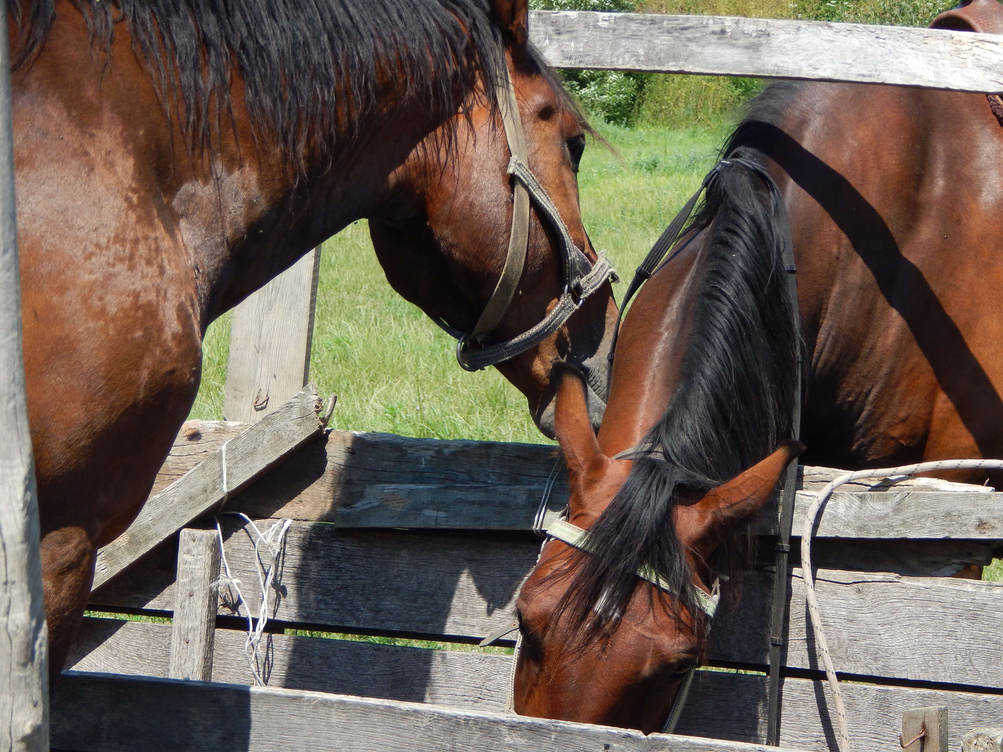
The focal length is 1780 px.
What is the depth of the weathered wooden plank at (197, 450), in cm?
560.2
